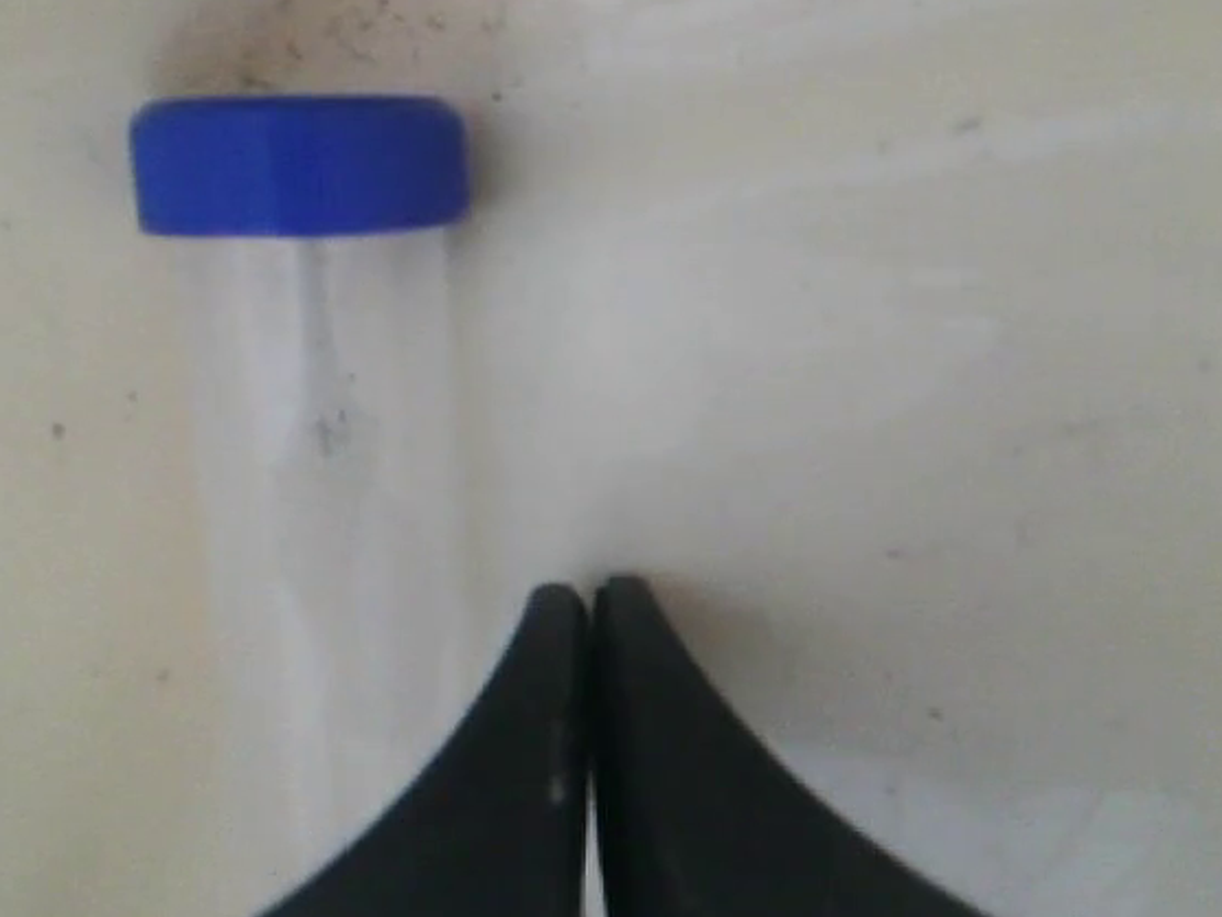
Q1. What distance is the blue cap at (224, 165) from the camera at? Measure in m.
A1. 0.096 m

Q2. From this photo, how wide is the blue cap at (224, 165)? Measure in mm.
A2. 12 mm

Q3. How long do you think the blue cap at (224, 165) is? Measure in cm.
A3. 3.1 cm

